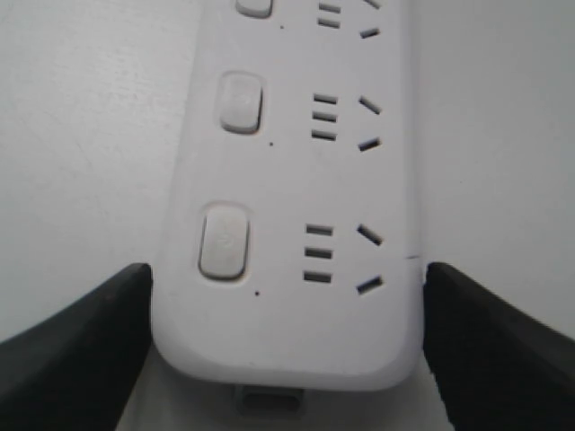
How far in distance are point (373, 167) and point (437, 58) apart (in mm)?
84

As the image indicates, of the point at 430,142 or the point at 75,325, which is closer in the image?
the point at 75,325

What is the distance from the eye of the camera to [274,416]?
0.391ft

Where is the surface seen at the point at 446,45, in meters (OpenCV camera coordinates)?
(0.067, -0.063, 0.187)

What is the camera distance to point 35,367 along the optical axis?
0.068m

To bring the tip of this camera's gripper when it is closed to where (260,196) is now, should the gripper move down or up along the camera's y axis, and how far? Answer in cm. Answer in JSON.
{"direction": "up", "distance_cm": 3.2}

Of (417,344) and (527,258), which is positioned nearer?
(417,344)

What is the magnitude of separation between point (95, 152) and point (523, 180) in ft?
0.503

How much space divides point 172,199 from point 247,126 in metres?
0.029

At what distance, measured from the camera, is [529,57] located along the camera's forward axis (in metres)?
0.194

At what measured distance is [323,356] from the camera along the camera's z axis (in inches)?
4.05

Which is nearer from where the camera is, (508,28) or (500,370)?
(500,370)

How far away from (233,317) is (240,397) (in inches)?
1.16

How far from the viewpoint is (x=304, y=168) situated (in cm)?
12.1

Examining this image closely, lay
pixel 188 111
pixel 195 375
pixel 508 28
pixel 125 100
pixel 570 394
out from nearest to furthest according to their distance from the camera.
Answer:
pixel 570 394 < pixel 195 375 < pixel 188 111 < pixel 125 100 < pixel 508 28

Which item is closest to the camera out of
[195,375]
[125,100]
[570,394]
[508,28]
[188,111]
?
[570,394]

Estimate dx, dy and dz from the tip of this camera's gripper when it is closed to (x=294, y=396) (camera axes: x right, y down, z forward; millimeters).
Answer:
(1, 23, 1)

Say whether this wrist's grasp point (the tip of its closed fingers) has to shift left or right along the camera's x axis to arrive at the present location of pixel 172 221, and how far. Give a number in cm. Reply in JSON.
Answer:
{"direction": "left", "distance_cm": 3.0}

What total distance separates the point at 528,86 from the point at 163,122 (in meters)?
0.150

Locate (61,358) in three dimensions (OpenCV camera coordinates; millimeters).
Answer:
(-37, 27, 74)

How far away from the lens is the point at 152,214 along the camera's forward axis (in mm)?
136

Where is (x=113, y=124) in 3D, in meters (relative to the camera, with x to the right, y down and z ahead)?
(-0.056, -0.023, 0.144)

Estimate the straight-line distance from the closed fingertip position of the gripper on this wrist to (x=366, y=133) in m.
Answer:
0.055

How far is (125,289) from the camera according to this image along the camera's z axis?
0.101 meters

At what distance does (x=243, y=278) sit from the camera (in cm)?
10.6

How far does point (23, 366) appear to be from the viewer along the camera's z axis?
0.068 meters

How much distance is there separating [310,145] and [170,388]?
0.251 ft
